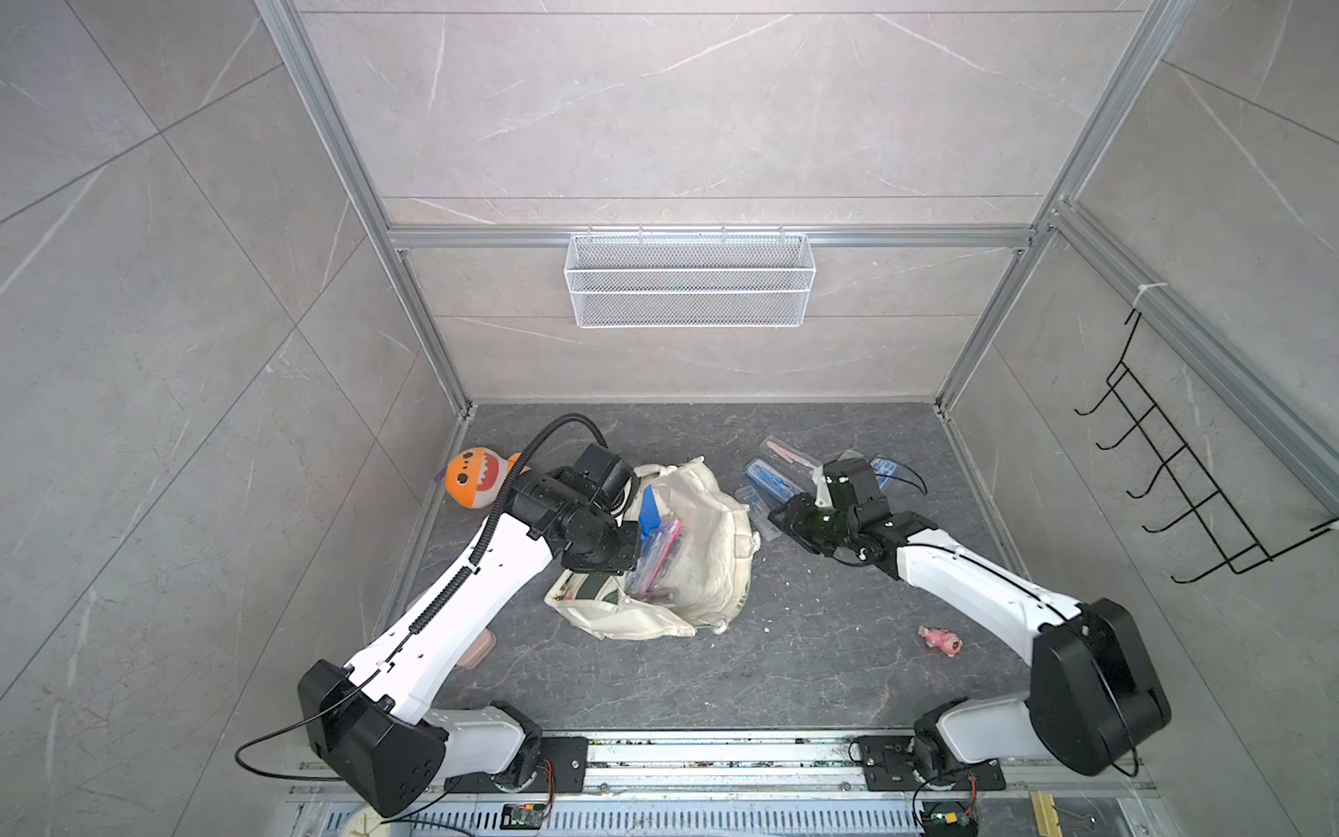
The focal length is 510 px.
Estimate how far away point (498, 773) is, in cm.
62.0
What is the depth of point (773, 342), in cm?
113.0
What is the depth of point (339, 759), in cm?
42.3
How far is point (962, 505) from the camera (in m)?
1.06
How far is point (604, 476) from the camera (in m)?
0.58
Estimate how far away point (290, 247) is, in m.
0.73
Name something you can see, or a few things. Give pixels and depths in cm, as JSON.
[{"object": "white wire mesh basket", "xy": [674, 293], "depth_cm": 100.7}, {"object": "small pink toy figure", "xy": [943, 640], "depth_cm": 84.2}]
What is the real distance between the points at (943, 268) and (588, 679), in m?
1.01
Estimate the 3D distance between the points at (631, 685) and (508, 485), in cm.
48.3
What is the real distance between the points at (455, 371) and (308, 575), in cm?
56.5
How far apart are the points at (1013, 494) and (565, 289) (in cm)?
96.9
